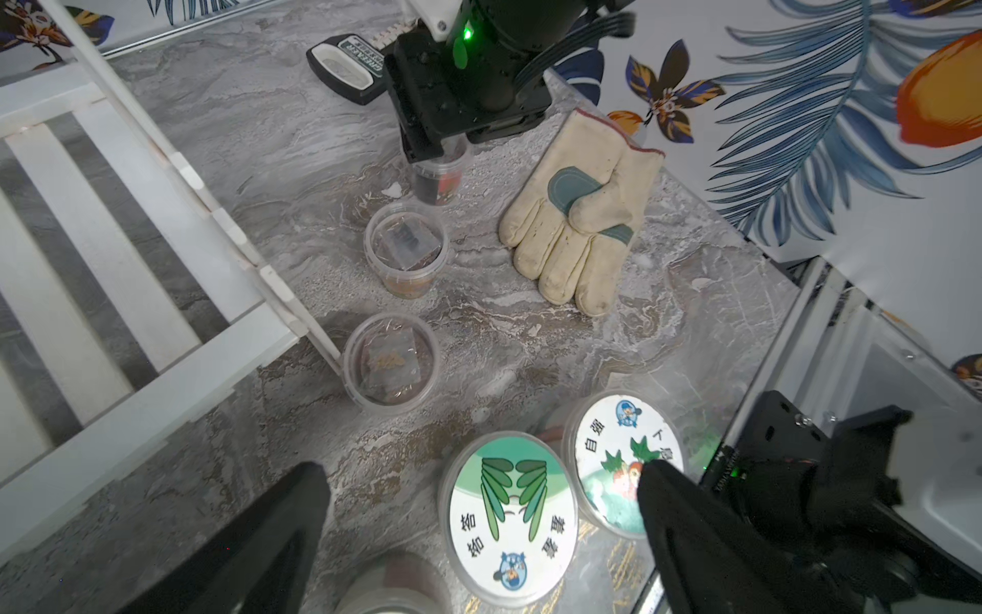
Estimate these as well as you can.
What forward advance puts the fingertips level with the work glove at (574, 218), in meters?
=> 0.300
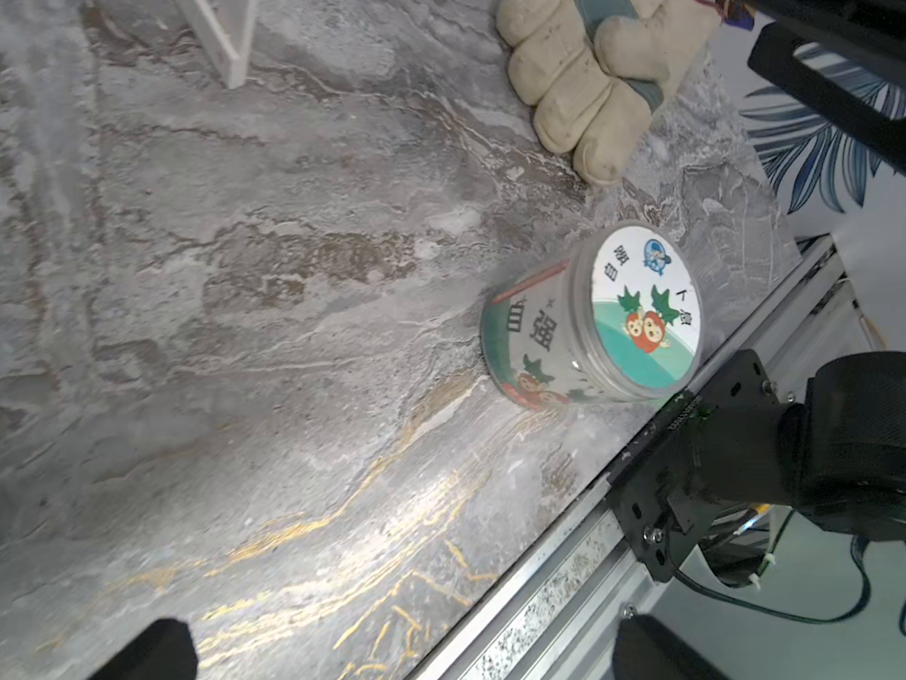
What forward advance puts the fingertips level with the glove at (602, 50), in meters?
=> 0.343
